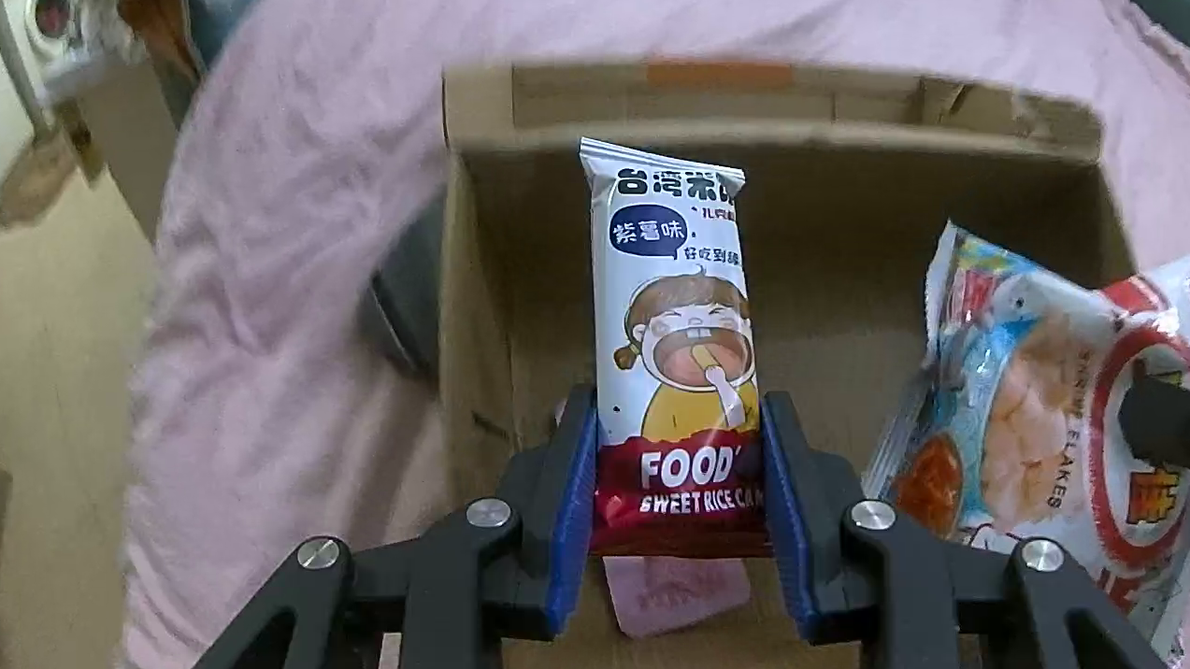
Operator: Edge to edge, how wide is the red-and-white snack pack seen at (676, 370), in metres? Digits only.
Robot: 0.032
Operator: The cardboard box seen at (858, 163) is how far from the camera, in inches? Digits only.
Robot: 8.2
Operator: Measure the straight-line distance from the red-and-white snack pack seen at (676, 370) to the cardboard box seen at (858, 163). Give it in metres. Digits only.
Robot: 0.131
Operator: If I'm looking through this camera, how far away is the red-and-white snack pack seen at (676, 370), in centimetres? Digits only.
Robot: 11.1
